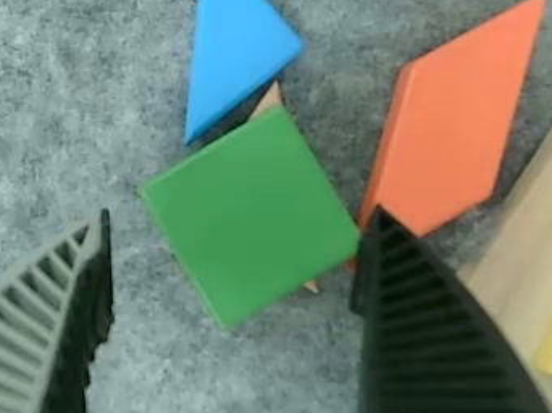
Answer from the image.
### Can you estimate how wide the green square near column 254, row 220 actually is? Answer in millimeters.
32 millimeters

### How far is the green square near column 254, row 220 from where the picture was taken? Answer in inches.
5.5 inches

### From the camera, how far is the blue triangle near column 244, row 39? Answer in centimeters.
14.6 centimeters

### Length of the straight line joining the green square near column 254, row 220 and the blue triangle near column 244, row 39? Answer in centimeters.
3.6 centimeters

